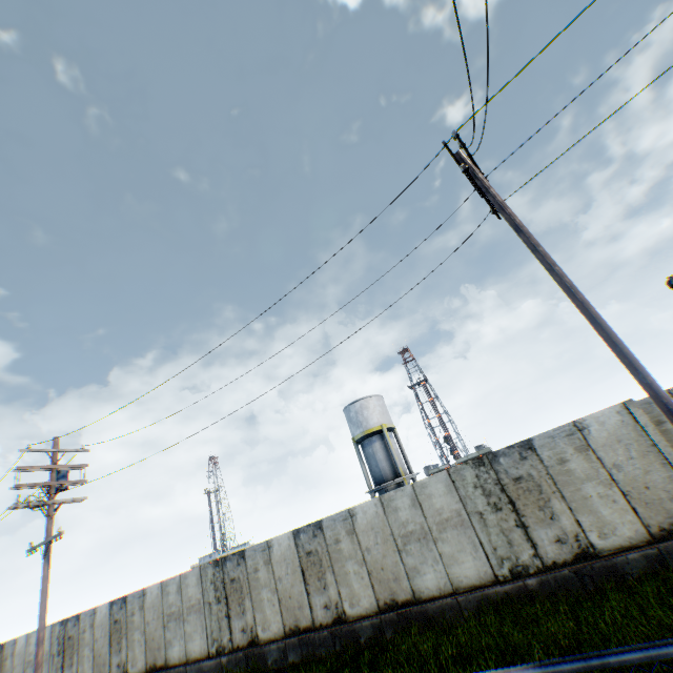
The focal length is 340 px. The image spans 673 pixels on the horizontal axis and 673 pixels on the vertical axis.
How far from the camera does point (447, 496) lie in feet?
32.9

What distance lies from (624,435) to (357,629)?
9349 mm

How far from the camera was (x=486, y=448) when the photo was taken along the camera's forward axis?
66.0 meters

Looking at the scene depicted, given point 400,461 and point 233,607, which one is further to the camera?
point 400,461

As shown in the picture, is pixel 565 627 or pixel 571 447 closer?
pixel 565 627

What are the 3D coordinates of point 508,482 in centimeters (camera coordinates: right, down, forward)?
(480, 407, 940)

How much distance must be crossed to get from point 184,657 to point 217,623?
2.08 metres

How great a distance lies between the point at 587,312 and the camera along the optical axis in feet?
19.2

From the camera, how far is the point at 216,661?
12.2m

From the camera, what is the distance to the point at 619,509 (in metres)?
8.13

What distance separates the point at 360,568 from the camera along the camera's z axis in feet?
35.0

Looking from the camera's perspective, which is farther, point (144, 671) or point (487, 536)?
point (144, 671)

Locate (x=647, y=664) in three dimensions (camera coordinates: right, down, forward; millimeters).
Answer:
(4552, 4799, 4930)

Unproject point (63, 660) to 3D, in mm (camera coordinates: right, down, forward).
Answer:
(-13064, 15530, 16109)

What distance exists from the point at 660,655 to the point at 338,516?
10890 mm

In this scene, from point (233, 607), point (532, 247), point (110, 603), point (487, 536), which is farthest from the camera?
point (110, 603)

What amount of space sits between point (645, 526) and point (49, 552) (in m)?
18.0

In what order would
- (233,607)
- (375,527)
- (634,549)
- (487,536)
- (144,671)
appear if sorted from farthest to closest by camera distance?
1. (144,671)
2. (233,607)
3. (375,527)
4. (487,536)
5. (634,549)

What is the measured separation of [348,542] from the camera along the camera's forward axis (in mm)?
11094

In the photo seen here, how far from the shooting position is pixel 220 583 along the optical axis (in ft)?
42.9

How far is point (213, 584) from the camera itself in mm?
13188

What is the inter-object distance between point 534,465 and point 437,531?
3368mm

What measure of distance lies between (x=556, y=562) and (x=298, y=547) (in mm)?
7915
